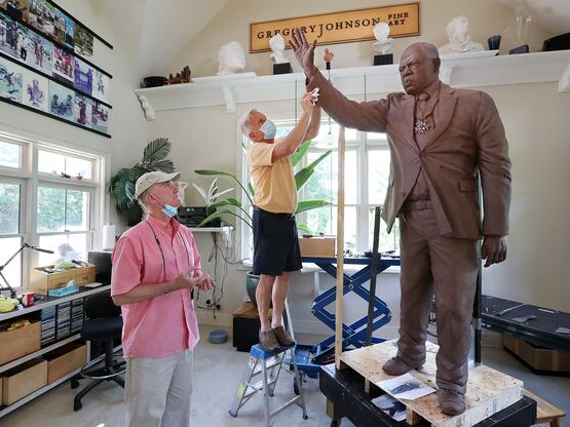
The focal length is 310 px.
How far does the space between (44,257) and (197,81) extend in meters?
2.54

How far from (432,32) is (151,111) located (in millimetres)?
3654

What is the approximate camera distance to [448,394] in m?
1.15

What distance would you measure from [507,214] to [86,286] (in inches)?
127

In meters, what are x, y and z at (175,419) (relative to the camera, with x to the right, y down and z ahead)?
(-0.53, 1.00, 1.50)

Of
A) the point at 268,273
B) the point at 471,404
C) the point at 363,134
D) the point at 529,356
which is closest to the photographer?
the point at 471,404

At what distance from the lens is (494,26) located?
11.0 ft

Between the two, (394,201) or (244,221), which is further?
(244,221)

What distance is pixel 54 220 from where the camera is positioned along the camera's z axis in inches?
121

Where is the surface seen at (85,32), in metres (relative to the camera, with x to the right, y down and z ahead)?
(-2.10, -1.91, 3.27)

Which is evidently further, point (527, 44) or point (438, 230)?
point (527, 44)

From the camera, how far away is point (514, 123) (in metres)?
3.24

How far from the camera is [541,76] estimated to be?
3.17 metres

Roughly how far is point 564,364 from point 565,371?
56mm

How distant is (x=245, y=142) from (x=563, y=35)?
3.52m

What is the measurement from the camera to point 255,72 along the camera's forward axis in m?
3.87

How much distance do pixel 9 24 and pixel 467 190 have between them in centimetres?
358

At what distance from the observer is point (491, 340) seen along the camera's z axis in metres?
3.30

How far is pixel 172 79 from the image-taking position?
13.2 ft

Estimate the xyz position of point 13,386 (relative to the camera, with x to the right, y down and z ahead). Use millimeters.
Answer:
(-1872, 1196, 2147)

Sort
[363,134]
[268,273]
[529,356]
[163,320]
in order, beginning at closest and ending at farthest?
[163,320], [268,273], [529,356], [363,134]

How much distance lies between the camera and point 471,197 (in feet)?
3.92

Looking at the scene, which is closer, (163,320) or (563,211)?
(163,320)
